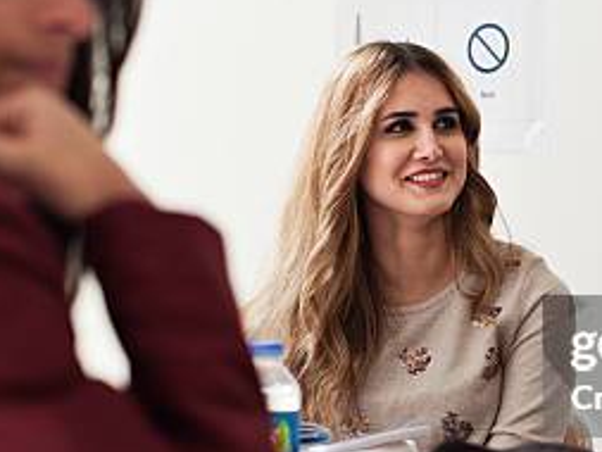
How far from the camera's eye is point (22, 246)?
0.95m

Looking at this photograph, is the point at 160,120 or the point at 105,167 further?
the point at 160,120

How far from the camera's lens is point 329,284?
2.90m

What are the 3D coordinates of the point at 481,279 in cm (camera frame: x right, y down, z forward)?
(32, 10, 293)

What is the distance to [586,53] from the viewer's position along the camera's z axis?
3.37 m

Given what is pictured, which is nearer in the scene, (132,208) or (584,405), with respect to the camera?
(132,208)

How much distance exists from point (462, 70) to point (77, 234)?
2.54 metres

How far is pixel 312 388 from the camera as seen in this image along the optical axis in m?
2.79

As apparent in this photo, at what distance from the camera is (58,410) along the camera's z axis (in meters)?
0.93

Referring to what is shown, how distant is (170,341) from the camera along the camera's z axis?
41.5 inches

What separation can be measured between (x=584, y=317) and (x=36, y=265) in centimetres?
253

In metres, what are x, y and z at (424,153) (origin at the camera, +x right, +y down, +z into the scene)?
(0.22, -0.13, 2.96)

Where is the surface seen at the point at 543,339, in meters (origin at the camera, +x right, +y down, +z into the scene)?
(0.42, 0.20, 2.84)

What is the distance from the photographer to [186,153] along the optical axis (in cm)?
403

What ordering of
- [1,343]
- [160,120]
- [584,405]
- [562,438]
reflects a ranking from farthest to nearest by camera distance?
[160,120]
[584,405]
[562,438]
[1,343]

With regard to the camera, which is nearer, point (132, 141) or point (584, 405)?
point (584, 405)

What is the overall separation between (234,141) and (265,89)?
16 cm

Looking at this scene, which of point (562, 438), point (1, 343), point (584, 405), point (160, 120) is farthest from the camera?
point (160, 120)

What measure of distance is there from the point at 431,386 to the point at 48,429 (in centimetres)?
195

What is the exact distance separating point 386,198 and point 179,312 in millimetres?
1930

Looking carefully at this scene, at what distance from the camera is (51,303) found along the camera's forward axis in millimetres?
956

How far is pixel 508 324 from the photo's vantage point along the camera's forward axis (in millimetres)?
2873

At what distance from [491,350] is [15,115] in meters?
1.88
